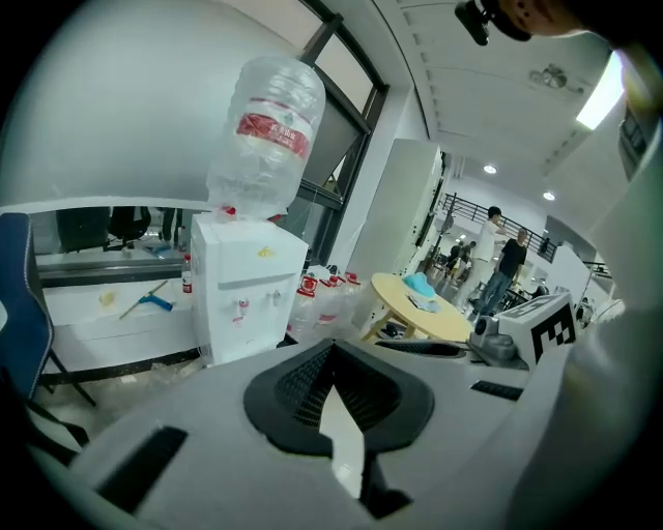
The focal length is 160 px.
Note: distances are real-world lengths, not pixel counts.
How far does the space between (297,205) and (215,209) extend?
1249 millimetres

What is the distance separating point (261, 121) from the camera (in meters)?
0.262

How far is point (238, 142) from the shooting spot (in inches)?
10.49

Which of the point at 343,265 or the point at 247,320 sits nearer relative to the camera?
the point at 247,320

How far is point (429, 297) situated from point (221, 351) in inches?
38.55

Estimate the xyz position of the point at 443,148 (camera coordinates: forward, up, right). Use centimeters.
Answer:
(186.8, 181.6, 180.6)

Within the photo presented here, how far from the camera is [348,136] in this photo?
1.248 meters

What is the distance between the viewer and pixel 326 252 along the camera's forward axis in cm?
168.9

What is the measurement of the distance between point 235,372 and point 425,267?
3003 millimetres

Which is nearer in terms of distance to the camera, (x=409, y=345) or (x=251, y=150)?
(x=409, y=345)

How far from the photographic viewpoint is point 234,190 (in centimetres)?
31.1

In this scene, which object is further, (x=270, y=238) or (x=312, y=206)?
(x=312, y=206)

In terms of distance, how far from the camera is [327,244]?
1675 mm

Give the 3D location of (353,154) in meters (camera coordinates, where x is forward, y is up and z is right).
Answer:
(1.389, 1.071, 0.223)

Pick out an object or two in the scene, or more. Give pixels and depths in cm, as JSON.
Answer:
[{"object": "dispenser", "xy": [250, 291], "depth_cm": 42.7}]

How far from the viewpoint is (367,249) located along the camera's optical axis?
1428mm

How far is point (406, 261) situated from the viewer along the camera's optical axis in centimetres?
168.4

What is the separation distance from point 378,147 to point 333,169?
502 millimetres
